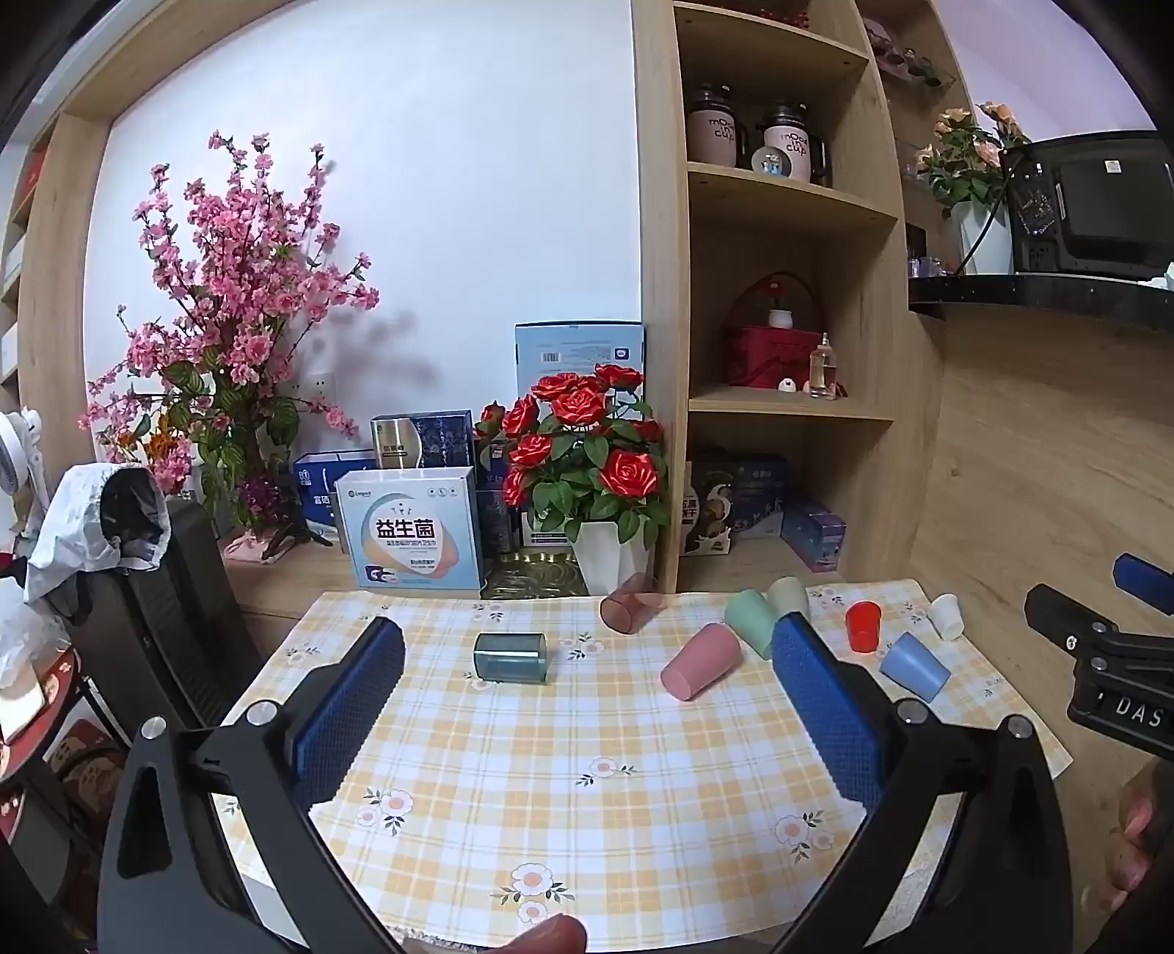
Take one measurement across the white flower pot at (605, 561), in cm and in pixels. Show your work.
True size ≈ 12.0 cm
Edge pixels: (578, 562), (646, 548)
Size in the image = √((646 - 578)² + (562 - 548)²) = 69 px
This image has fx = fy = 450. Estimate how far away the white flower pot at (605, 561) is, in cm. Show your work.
Depth = focal length × true size / size in the image = 450 × 12.0 / 69 = 78.3 cm
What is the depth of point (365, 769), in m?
0.414
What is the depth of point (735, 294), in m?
0.913
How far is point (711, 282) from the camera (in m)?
0.906
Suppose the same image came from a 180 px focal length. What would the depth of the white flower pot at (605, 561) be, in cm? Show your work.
Depth = focal length × true size / size in the image = 180 × 12.0 / 69 = 31.3 cm
